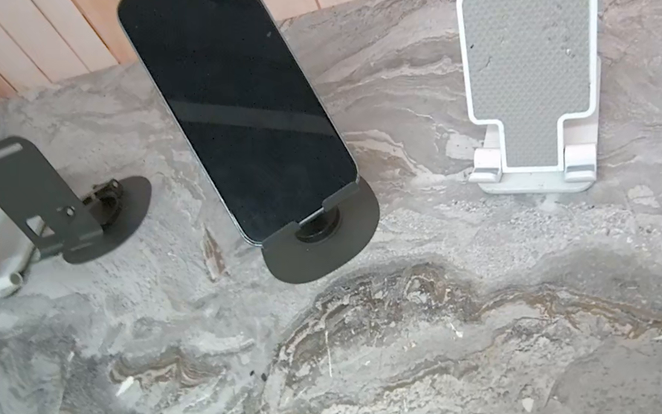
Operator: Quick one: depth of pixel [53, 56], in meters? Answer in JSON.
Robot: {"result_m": 0.688}
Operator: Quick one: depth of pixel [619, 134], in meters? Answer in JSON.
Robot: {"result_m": 0.275}
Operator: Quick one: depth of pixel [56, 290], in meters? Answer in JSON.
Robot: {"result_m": 0.409}
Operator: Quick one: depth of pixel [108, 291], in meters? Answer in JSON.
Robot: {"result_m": 0.382}
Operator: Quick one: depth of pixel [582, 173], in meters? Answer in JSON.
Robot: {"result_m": 0.253}
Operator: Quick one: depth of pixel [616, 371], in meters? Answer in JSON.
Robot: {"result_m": 0.199}
